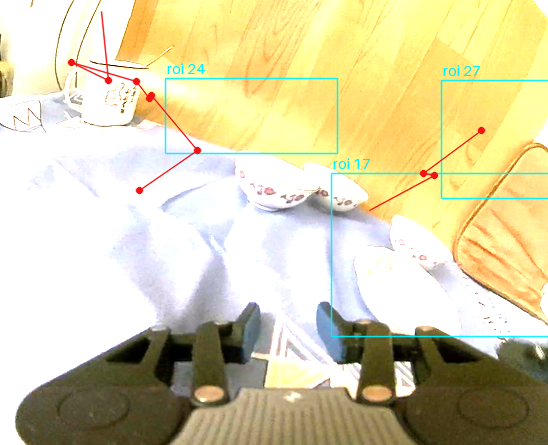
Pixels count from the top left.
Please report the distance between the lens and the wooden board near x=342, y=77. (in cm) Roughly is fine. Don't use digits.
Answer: thirty-nine centimetres
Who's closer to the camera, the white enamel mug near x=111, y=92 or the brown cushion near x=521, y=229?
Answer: the white enamel mug
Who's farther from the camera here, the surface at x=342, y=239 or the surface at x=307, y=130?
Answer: the surface at x=307, y=130
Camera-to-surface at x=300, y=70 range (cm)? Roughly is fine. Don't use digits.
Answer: thirty-nine centimetres
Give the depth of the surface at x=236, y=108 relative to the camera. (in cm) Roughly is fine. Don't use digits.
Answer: forty-three centimetres
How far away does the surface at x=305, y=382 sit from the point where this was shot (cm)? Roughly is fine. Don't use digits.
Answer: thirteen centimetres
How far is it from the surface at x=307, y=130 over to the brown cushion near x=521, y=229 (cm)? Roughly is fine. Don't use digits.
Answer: forty-seven centimetres
